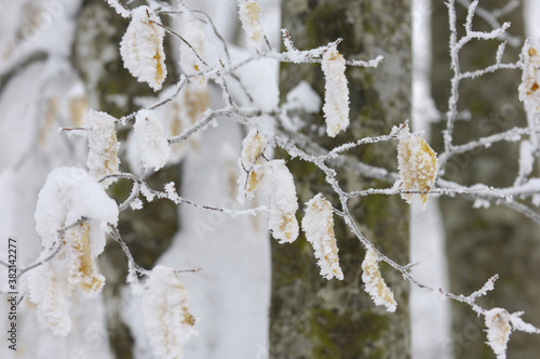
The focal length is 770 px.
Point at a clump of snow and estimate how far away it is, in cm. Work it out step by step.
Pixel: (75, 243)
Endpoints: (55, 334), (81, 170)
Size in the image = sqrt((81 - 55)^2 + (334 - 170)^2) = 166 px
Physical size ≈ 12.5 cm
Distance = focal length * physical size / size in the image = 770 * 12.5 / 166 = 58.0 cm
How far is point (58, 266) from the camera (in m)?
0.579
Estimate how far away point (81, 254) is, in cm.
57.2
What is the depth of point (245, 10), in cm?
64.6
